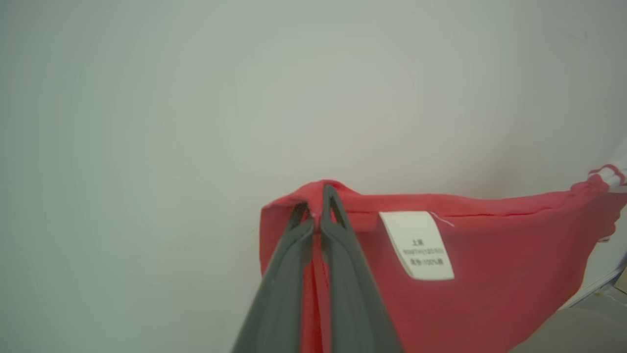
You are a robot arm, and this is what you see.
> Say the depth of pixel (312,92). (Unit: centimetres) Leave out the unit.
23.8
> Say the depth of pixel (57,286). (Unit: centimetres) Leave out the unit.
20.1
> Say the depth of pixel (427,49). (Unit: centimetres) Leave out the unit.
32.8
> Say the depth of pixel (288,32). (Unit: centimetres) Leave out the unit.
21.2
